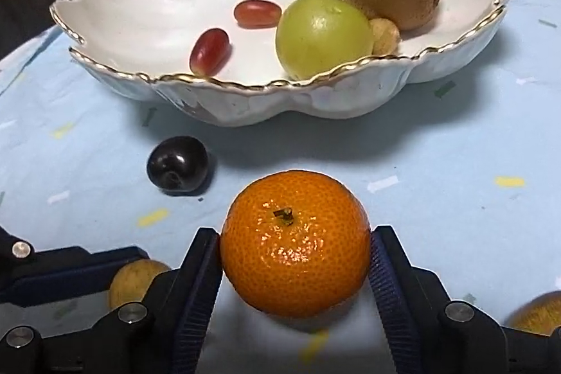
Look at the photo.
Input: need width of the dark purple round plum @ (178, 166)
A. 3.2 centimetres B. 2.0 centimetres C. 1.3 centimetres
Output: A
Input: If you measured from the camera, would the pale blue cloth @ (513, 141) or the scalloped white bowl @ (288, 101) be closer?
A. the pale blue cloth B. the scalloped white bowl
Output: B
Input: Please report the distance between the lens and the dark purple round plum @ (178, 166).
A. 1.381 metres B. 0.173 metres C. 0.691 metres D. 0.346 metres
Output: B
